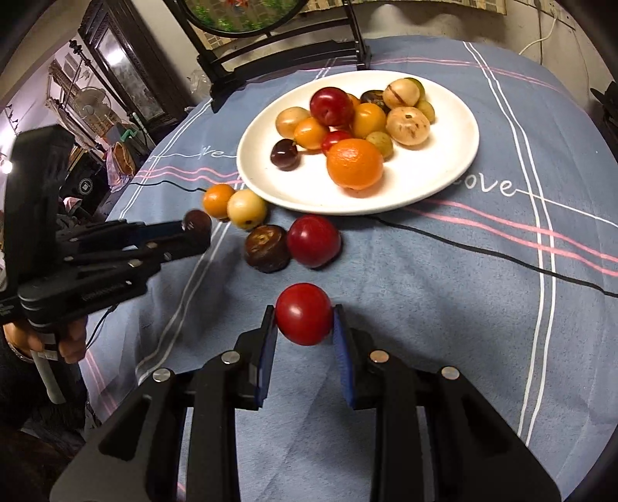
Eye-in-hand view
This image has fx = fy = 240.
Distance of the big orange @ column 354, row 163 from the lens (inches)?
=> ~6.4 in
Check whether the distance from the camera to the surface at column 228, row 305 exceeds 20 in. Reply YES or NO.
=> NO
Depth reading at the small bright red fruit @ column 304, row 314 (inches)?
=> ~4.2 in
Give me the depth of the surface at column 171, row 210. In inches, please.
=> ~11.6 in
